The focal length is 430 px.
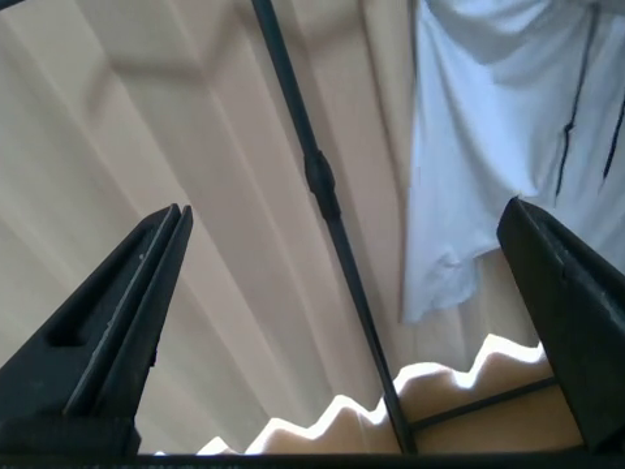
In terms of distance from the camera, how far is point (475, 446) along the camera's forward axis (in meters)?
1.024

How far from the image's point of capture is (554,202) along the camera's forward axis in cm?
69.5

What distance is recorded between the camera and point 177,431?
1.141m

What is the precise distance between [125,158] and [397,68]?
452 millimetres

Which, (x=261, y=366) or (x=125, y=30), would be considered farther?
(x=261, y=366)

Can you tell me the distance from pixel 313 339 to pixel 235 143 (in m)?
0.528

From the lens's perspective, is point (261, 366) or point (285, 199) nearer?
point (285, 199)

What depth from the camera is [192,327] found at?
96.3 cm

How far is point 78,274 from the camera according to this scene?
799 mm

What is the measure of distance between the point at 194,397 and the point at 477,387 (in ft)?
2.406

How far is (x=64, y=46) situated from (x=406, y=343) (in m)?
0.969

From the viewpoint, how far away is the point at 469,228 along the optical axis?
0.788 meters

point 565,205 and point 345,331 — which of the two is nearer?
point 565,205

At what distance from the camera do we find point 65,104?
64.6 cm

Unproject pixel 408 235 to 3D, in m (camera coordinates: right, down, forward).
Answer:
(0.200, 0.000, 0.882)

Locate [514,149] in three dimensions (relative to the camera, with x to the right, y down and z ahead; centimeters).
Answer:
(31.4, -13.2, 65.5)

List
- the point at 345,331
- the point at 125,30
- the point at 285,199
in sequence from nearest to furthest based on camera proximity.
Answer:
1. the point at 125,30
2. the point at 285,199
3. the point at 345,331

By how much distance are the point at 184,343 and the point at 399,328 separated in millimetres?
525

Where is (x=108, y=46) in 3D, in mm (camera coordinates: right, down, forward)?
(-275, -255, 576)

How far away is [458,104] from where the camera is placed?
65.4 centimetres

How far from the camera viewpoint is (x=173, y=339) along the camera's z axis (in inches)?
37.29

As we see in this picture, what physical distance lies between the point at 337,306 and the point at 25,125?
0.655 metres

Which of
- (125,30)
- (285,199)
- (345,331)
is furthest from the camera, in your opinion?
(345,331)
